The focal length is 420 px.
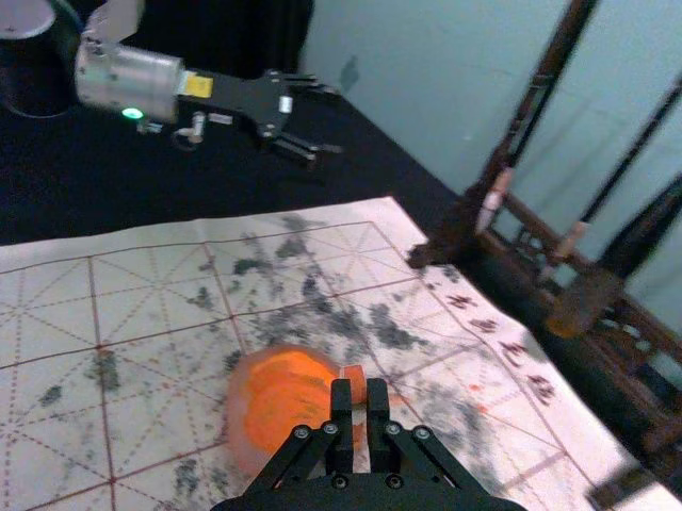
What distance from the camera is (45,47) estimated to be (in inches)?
12.29

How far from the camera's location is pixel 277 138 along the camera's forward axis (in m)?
0.36

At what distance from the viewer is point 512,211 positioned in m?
0.38

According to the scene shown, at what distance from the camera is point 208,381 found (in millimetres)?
302

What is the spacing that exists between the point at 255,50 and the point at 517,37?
0.62 m

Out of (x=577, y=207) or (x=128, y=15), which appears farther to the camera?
(x=577, y=207)

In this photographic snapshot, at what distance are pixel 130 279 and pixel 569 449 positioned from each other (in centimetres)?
37.5

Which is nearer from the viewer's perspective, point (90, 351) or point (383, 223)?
point (90, 351)

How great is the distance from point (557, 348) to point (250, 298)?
28.6 cm

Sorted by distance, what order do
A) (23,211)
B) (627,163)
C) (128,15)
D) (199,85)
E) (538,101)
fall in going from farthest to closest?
(23,211) > (199,85) > (538,101) > (128,15) > (627,163)

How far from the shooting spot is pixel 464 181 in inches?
22.90

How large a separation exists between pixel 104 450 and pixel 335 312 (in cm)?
19.8

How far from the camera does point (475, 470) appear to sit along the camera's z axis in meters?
0.28

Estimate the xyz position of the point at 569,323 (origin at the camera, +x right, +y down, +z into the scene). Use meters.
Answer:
(0.173, 0.051, 0.311)

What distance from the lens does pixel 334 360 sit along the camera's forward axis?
337 mm

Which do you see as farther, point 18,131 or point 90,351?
point 18,131

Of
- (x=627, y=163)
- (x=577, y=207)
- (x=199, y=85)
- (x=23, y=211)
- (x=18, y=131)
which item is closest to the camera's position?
(x=627, y=163)

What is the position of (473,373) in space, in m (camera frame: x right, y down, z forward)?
(0.111, 0.096, 0.342)

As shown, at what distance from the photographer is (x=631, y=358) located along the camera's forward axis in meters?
0.30

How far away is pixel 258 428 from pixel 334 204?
11.92 inches

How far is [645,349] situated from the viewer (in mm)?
291

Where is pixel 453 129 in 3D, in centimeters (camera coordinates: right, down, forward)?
(16.1, -17.7, 58.6)

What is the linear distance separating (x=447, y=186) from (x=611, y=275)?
0.34m
